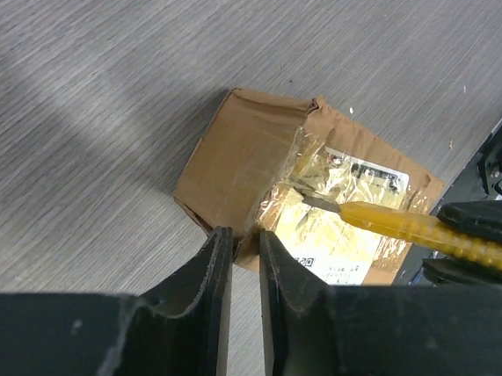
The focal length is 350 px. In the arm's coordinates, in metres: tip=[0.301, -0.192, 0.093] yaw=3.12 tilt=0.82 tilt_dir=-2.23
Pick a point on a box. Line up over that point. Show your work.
Box: pixel (270, 150)
Going straight down, the gripper lands at: (198, 208)
Error right in the picture ~ 0.012 m
Error up in the picture ~ 0.036 m
Picture right, in the arm's axes = (cos(yaw), sin(yaw)) = (cos(3.12), sin(3.12)) = (-1.000, 0.022)
Picture up, in the arm's axes = (-sin(yaw), cos(yaw)) = (-0.022, -1.000)
Move = error right * picture right + error up * picture up = 0.012 * (-1.000, 0.022) + 0.036 * (-0.022, -1.000) = (-0.013, -0.036) m
Target = tip + move = (0.301, -0.192) + (-0.013, -0.036) = (0.288, -0.228) m
Distance to move = sqrt((-0.013)**2 + (-0.036)**2) = 0.038 m
Already lined up (within 0.02 m)? 0.038 >= 0.02, so no
